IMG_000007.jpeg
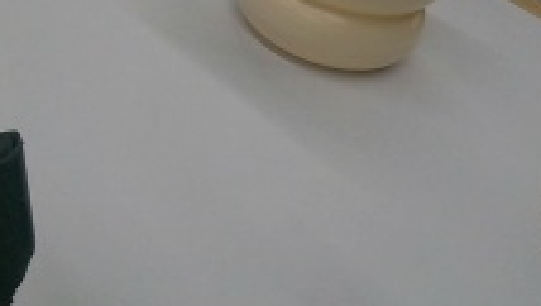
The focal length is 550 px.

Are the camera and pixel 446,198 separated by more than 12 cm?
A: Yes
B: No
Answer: A
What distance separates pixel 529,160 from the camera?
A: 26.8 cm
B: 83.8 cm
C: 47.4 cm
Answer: A
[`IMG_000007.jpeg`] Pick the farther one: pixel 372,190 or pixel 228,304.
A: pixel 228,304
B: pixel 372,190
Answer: B
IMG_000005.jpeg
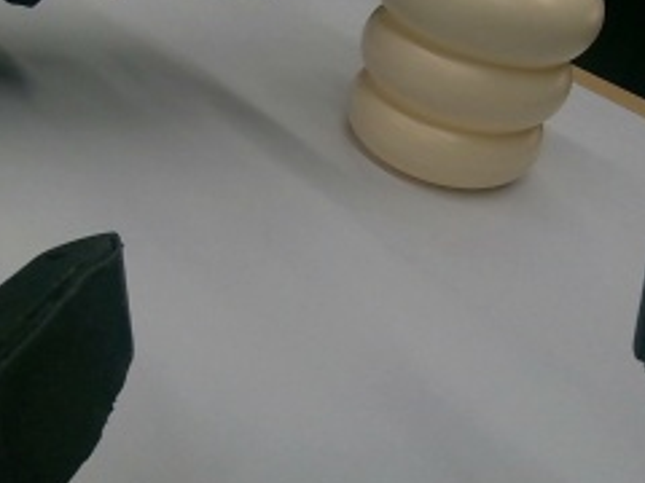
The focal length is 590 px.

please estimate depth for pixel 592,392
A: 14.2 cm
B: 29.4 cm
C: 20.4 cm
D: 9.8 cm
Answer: C
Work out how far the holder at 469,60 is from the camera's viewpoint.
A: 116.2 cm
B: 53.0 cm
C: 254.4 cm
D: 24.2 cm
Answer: D
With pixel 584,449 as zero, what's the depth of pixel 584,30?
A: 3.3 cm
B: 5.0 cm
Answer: B
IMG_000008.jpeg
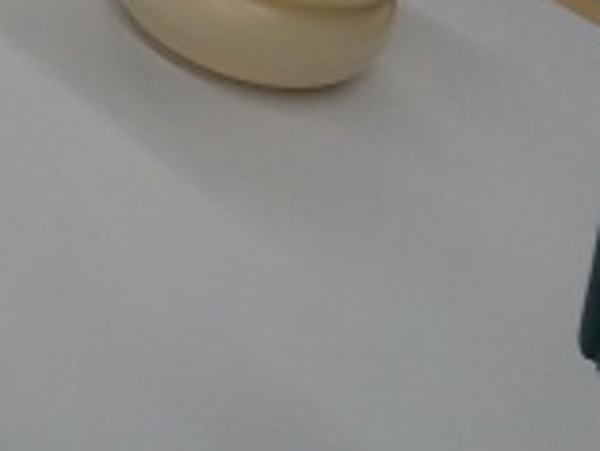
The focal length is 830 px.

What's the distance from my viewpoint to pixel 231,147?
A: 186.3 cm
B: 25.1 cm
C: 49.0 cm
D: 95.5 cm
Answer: B
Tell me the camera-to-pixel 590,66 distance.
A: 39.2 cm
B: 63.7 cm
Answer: A
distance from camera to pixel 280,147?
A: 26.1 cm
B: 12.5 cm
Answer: A
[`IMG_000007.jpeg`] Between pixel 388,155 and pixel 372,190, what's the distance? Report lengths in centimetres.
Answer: 2.6 cm
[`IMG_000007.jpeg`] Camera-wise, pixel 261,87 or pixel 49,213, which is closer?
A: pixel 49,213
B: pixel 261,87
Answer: A
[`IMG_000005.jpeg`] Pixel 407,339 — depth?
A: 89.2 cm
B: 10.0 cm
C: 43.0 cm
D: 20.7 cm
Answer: D
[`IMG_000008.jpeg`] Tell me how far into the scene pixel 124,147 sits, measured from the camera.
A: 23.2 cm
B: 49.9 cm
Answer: A
